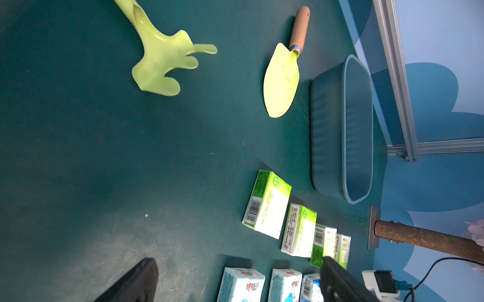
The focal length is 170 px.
The distance from the fingertips to the rake at pixel (159, 60) is 16.0 cm.
